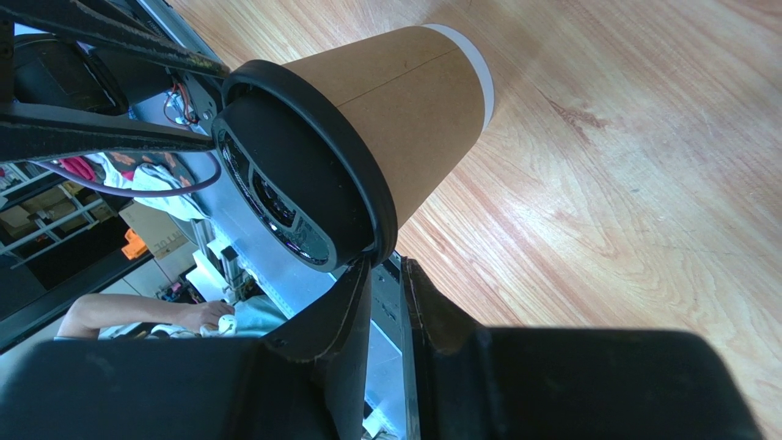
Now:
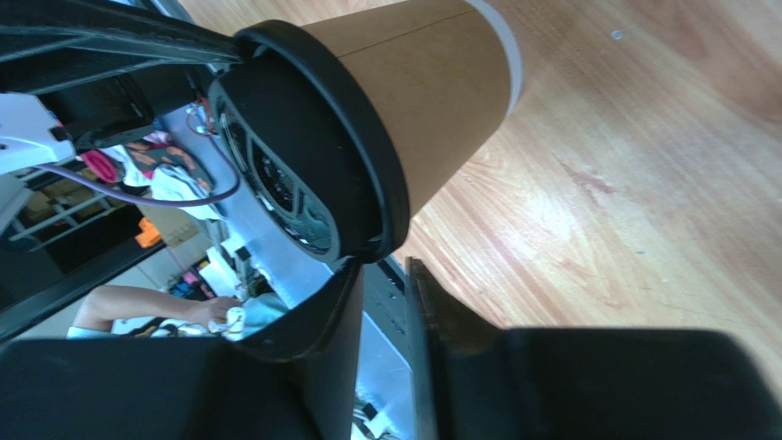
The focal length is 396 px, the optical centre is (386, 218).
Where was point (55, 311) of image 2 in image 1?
[39, 328]
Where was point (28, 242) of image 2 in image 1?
[9, 259]
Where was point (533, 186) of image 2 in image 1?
[521, 131]
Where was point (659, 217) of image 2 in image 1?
[654, 147]
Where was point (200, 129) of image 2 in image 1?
[179, 120]
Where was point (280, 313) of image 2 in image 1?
[271, 315]
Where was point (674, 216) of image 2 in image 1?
[670, 142]
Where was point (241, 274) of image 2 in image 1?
[228, 276]
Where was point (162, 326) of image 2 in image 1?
[153, 332]
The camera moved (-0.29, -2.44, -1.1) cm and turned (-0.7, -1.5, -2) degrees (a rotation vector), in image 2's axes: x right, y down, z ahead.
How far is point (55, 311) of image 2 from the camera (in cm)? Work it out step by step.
Match in image 1: (39, 328)
Lens distortion: small
Corrected for the turn = (39, 328) rotated by (0.7, 1.5, 2) degrees = (55, 309)
Shift in y = 309 - 311 = -2 px, too small to triangulate
Estimated depth ≈ 361.7 cm
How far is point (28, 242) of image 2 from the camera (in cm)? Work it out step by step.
Match in image 1: (9, 259)
Lens distortion: small
Corrected for the turn = (9, 259) rotated by (0.7, 1.5, 2) degrees = (28, 241)
Shift in y = 241 - 242 = -1 px, too small to triangulate
Estimated depth ≈ 396.1 cm
